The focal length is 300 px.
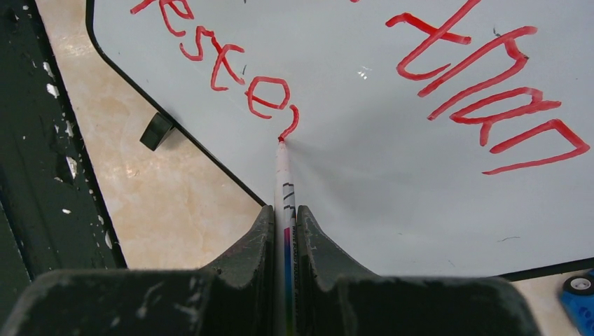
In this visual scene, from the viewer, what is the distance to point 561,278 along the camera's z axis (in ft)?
0.997

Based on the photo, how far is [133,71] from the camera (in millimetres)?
212

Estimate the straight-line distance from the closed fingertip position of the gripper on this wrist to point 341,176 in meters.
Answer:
0.047

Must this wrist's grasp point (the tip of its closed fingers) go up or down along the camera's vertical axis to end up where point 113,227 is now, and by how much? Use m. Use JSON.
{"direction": "down", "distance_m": 0.026}

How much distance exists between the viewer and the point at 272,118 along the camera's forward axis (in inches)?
7.05

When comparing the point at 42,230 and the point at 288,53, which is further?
the point at 42,230

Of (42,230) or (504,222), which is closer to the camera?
(504,222)

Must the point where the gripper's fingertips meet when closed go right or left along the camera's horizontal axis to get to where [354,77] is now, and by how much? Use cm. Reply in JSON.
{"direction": "right", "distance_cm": 3.1}

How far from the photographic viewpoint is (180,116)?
0.717 feet

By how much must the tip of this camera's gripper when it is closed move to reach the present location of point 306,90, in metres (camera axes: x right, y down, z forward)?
(0.009, -0.062, 0.008)

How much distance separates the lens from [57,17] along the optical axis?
0.233 metres

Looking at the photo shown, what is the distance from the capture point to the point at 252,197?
238 millimetres

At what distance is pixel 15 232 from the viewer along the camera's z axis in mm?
232

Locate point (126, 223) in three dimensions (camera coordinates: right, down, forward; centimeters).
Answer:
(-14.0, 4.4, 24.6)

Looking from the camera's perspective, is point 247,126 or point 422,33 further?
point 247,126

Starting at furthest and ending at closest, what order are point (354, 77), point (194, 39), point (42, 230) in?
1. point (42, 230)
2. point (194, 39)
3. point (354, 77)

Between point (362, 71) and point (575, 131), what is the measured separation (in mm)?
85

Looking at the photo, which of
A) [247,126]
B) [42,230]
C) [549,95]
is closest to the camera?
[549,95]

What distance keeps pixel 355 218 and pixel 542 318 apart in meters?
0.265

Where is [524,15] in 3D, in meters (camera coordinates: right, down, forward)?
(0.077, -0.052, 0.102)

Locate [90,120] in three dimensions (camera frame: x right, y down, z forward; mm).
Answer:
(-165, -39, 239)

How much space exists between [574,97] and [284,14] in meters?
0.119

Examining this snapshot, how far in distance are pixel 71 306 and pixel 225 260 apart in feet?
0.162

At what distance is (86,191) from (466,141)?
26.8 centimetres

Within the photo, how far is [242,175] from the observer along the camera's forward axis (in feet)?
0.743

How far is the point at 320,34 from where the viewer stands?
13.6 cm
